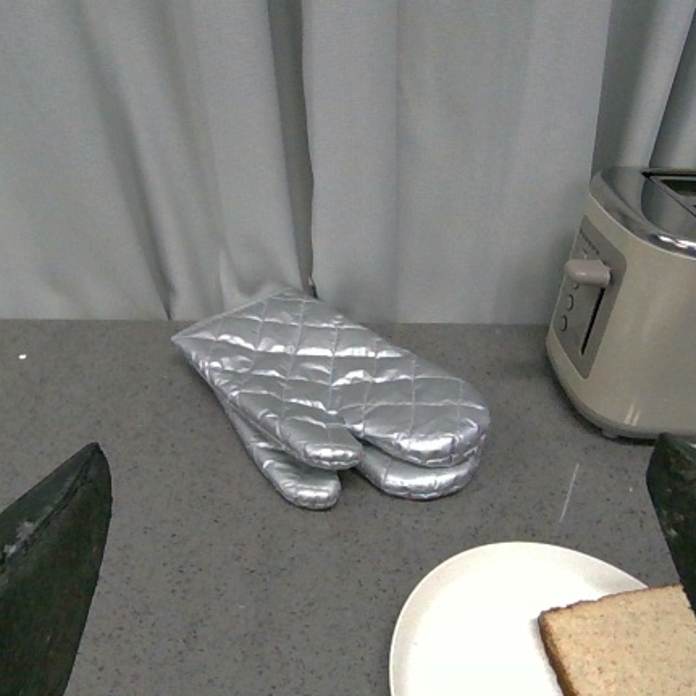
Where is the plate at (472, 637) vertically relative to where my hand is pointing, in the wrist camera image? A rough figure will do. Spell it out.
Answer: Eleven inches down.
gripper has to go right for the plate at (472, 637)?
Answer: Yes.
